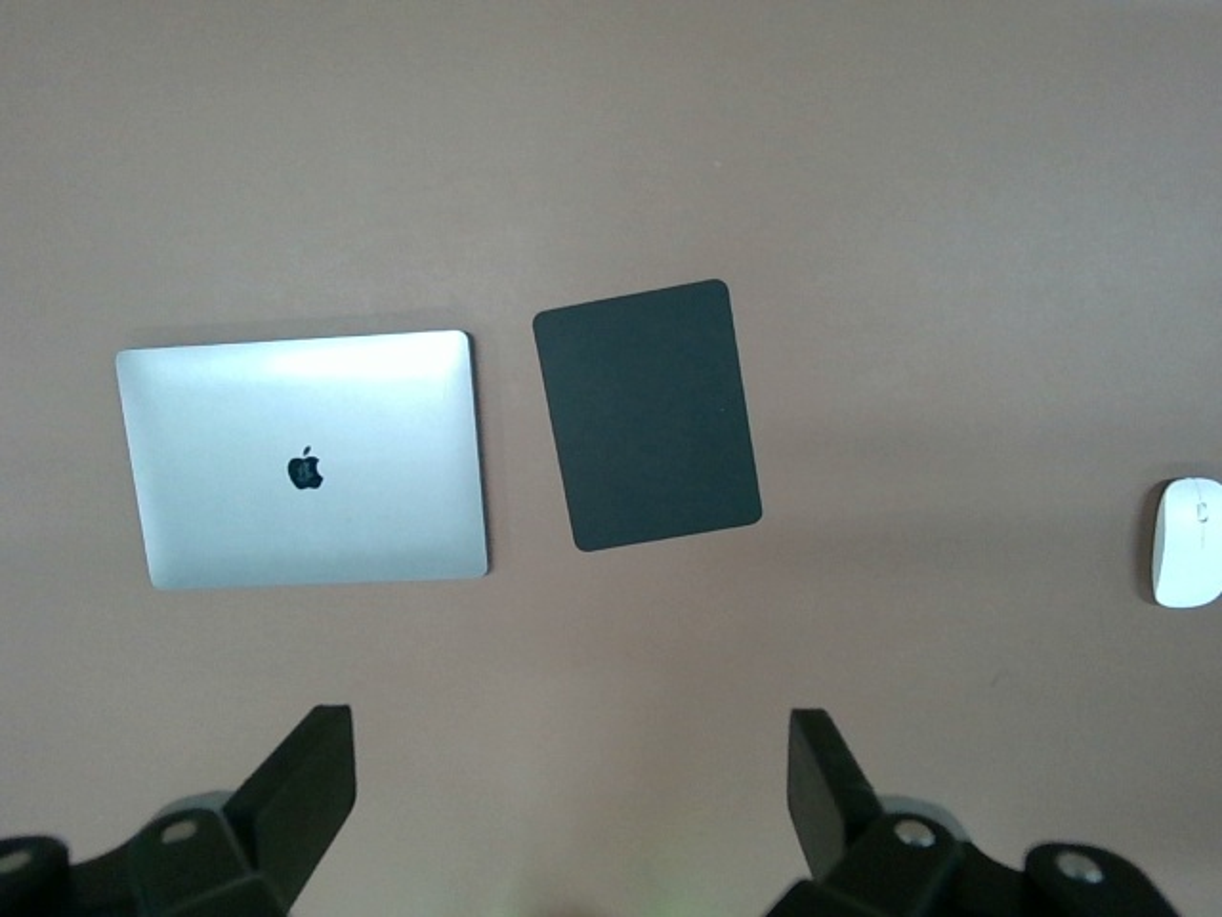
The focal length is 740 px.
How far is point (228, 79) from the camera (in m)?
0.594
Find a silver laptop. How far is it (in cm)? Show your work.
Pixel: (294, 463)
Edges: (134, 473), (478, 453)
Size in pixels = sqrt((478 - 134)^2 + (473 - 453)^2) = 345 px
Actual size ≈ 30.3 cm
Distance from the camera = focal length * actual size / size in pixels = 740 * 30.3 / 345 = 65.0 cm
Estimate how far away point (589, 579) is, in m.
0.650
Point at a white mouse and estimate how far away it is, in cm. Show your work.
Pixel: (1190, 507)
Edges: (1186, 478), (1186, 606)
Size in pixels = 606 - 478 = 128 px
Actual size ≈ 11.1 cm
Distance from the camera = focal length * actual size / size in pixels = 740 * 11.1 / 128 = 64.2 cm
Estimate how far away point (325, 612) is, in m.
0.662
